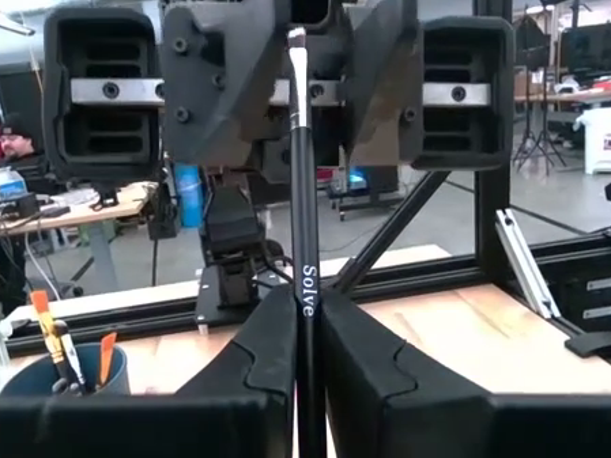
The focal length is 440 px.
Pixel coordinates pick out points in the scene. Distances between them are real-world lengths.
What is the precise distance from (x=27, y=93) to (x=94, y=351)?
4611mm

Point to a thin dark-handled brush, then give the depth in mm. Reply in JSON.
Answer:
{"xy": [306, 258], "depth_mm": 101}

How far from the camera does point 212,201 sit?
0.56 meters

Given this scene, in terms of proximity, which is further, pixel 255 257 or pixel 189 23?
pixel 255 257

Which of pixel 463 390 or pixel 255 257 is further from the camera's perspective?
pixel 255 257

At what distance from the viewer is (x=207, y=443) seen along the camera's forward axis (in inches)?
1.35

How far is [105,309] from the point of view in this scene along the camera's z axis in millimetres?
641

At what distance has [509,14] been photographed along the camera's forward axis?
0.55 m

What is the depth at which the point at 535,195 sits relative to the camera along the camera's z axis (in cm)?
384.3

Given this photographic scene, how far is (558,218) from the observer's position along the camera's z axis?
10.751 feet

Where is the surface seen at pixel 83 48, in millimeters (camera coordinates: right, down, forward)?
(-90, -73, 170)

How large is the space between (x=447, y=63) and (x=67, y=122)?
161 millimetres

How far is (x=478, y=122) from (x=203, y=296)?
0.52 meters

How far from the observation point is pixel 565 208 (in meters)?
3.44

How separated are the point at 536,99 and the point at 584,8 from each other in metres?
0.84

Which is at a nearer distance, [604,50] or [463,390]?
[463,390]

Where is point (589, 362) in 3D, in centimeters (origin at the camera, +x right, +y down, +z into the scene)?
(28.2, 13.4, 46.1)

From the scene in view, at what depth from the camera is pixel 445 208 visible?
3962mm
